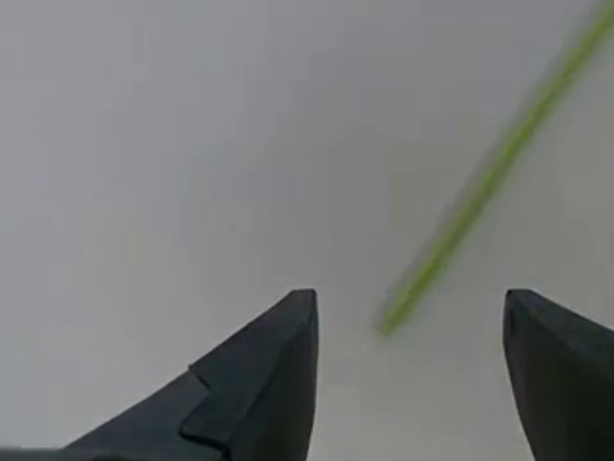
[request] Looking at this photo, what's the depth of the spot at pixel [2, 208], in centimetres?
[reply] 18.1
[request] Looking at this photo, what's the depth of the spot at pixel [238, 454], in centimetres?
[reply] 6.2
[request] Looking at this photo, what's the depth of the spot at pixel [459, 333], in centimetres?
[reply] 17.3
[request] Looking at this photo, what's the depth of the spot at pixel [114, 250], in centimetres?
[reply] 17.9
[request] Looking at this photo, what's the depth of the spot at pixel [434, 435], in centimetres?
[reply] 17.8
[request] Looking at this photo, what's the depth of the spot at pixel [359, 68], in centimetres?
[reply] 16.6
